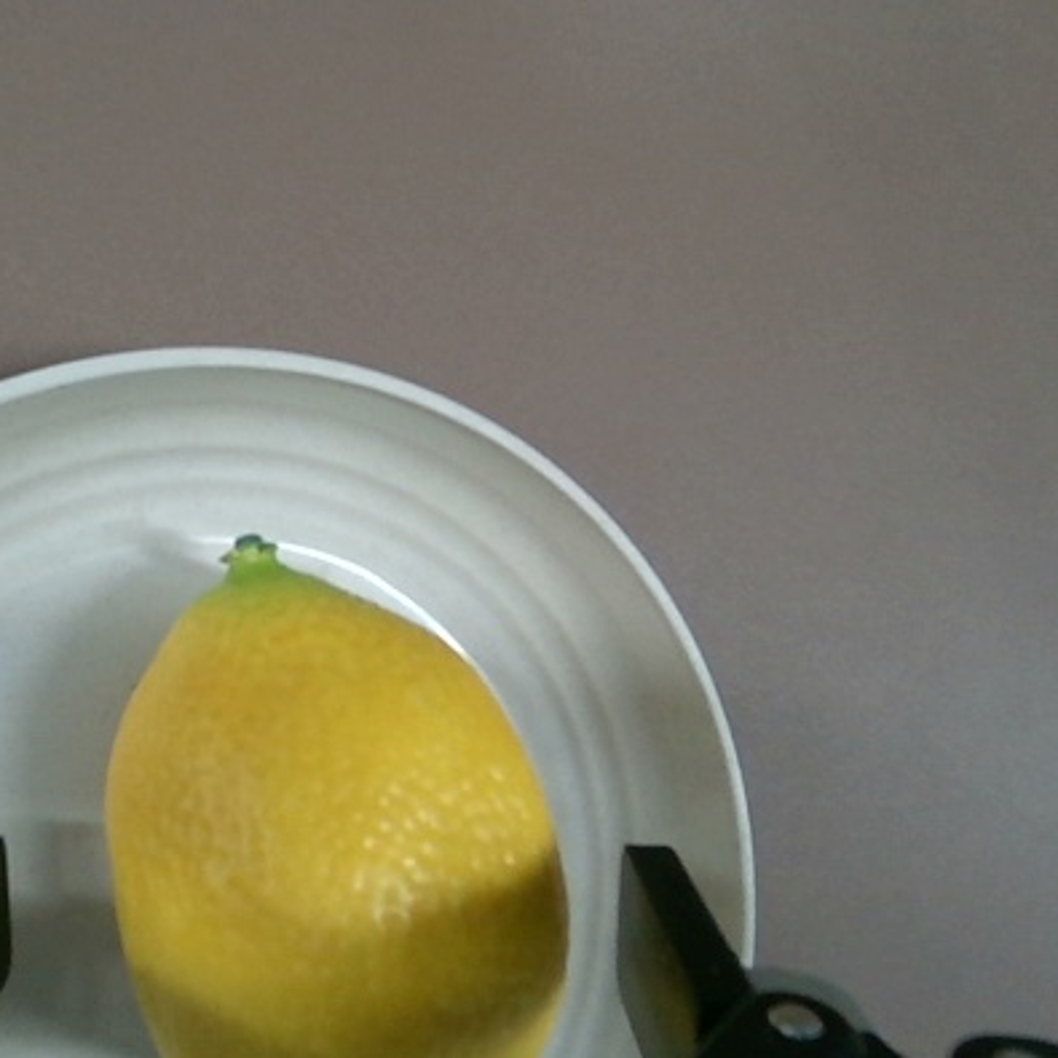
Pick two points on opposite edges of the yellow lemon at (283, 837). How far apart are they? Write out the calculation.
Actual span ≈ 5.9 cm
Opposite edges: (108, 837), (555, 837)
Span in the image = 555 - 108 = 447 px
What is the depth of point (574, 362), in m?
0.213
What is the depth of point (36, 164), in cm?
17.3
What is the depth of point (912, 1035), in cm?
24.4
